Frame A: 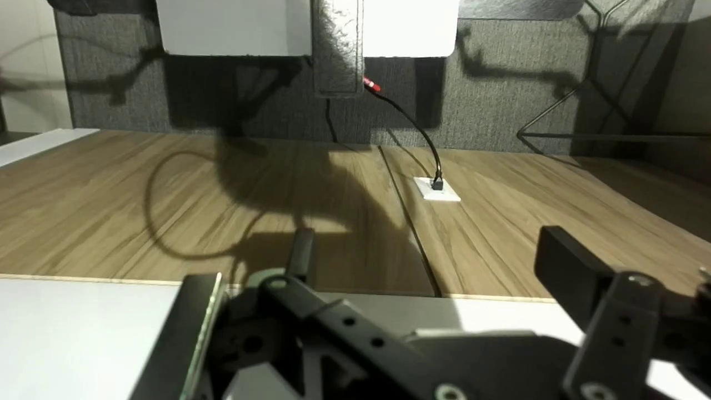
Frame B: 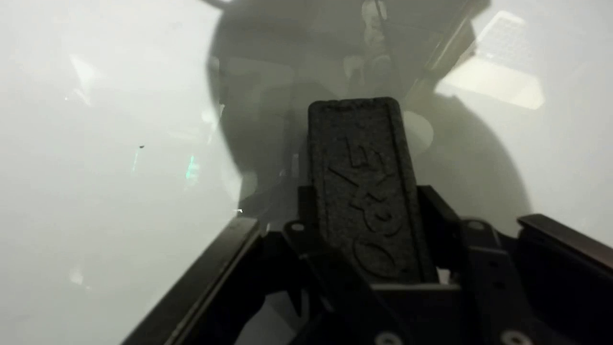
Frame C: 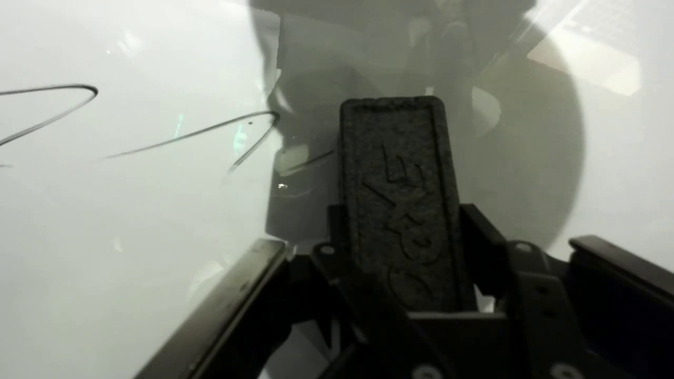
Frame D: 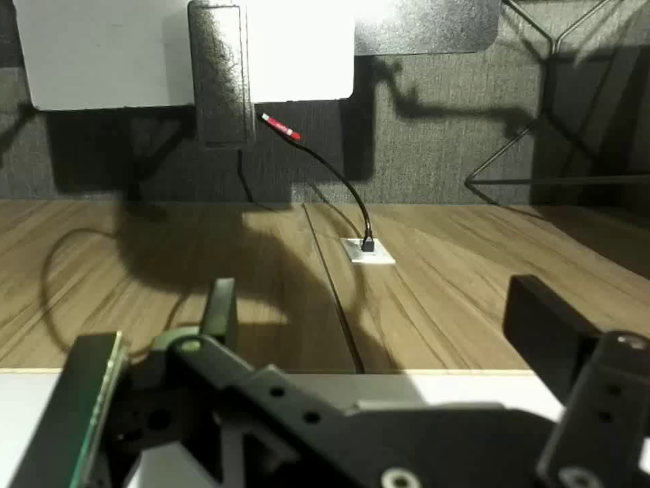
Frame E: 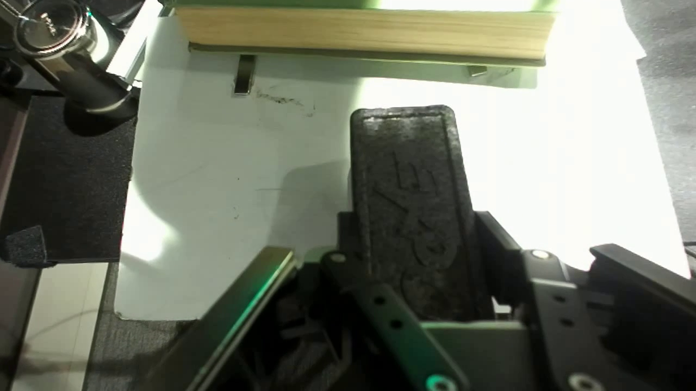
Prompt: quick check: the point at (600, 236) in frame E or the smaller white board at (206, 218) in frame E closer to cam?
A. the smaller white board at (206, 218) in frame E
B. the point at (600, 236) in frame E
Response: B

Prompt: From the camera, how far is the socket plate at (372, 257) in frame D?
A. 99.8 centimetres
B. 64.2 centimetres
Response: A

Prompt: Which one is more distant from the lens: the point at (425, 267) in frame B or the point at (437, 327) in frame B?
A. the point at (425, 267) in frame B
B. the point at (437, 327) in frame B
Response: A

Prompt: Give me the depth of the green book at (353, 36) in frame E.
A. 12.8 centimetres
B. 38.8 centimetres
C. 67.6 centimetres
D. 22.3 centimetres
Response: D

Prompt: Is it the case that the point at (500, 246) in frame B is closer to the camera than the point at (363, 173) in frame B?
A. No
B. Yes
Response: B

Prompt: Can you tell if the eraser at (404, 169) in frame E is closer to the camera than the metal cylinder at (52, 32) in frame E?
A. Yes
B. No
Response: A

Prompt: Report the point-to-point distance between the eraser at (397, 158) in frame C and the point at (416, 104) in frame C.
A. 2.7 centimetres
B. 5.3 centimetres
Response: A

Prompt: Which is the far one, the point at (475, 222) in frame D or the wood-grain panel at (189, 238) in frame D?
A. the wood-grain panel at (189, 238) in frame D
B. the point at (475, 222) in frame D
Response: B

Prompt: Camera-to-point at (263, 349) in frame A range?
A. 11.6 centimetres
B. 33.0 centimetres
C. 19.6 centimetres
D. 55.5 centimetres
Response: A

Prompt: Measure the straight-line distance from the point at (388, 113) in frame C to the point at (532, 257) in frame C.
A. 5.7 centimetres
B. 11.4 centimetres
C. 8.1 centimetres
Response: C

